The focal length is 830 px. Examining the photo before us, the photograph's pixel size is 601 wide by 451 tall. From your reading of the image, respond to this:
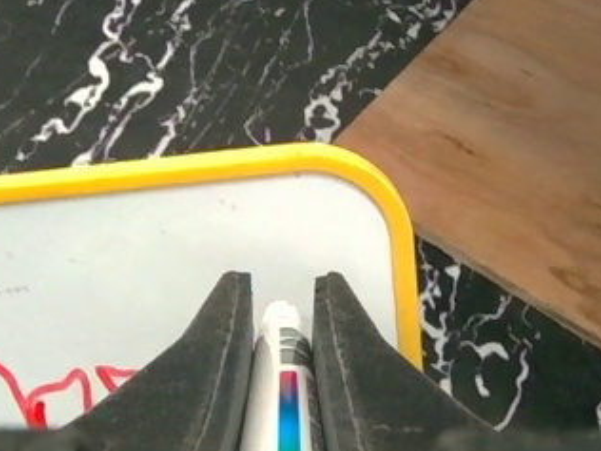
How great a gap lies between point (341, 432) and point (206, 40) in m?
0.533

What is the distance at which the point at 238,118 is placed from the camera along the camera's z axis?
0.541 meters

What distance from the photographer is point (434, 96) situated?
51.4 cm

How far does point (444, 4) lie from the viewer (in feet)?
1.883

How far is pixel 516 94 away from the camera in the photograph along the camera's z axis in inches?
19.90

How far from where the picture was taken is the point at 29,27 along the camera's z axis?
0.618 metres

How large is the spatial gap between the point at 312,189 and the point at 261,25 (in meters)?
0.412

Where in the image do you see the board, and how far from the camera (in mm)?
(58, 271), 207 mm

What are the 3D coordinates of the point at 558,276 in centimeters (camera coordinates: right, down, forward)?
(13.6, 2.7, 43.9)

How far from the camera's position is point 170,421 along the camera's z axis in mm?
83

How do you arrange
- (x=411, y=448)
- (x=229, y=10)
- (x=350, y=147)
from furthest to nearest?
(x=229, y=10) → (x=350, y=147) → (x=411, y=448)

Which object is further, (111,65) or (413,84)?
(111,65)

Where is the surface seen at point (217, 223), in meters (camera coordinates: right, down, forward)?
(-0.020, -0.001, 0.202)

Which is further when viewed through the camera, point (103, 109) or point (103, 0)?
point (103, 0)

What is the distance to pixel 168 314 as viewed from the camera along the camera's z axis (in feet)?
0.692

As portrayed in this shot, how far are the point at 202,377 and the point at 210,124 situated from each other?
1.496 feet

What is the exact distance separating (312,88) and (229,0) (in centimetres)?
11.3

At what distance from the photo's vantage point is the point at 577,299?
430 millimetres
